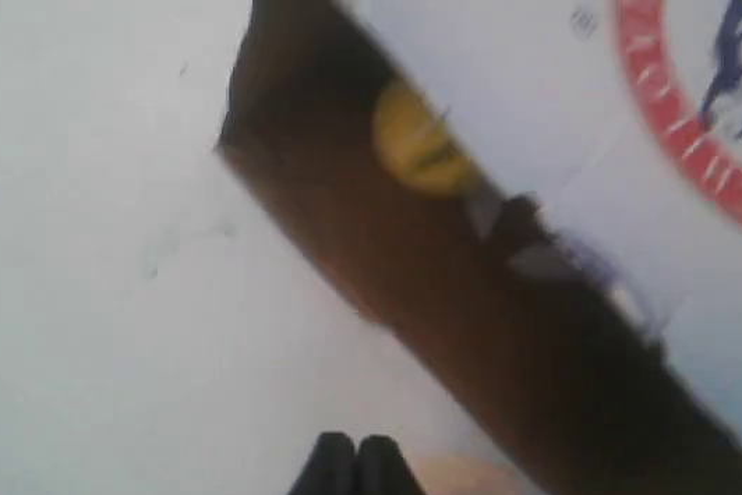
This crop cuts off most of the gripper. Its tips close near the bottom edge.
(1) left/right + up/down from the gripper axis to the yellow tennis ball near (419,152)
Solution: 3.1cm to the right; 2.9cm up
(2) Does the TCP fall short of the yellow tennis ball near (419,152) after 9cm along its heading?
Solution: Yes
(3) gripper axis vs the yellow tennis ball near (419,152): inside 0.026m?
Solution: No
